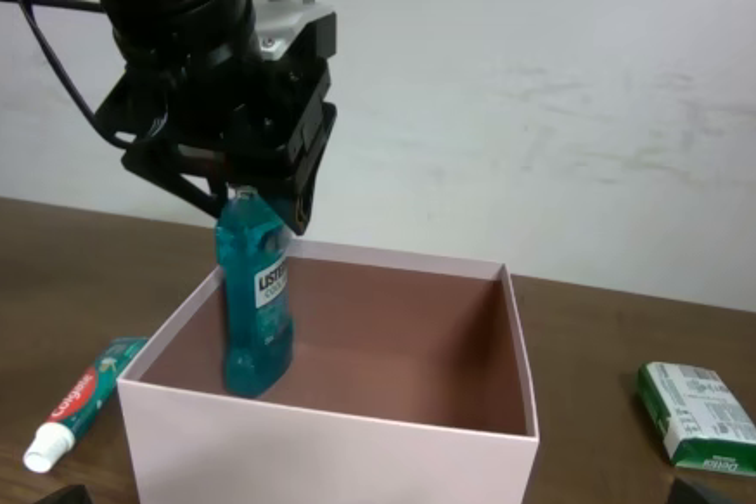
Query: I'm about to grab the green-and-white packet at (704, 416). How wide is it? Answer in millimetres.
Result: 91 millimetres
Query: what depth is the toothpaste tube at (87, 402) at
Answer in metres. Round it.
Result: 0.36 metres
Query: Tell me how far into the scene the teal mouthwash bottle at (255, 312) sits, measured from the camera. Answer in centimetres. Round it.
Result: 36 centimetres
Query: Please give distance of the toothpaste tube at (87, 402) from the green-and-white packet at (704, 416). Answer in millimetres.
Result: 401 millimetres
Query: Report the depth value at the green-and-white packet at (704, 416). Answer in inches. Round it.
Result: 14 inches
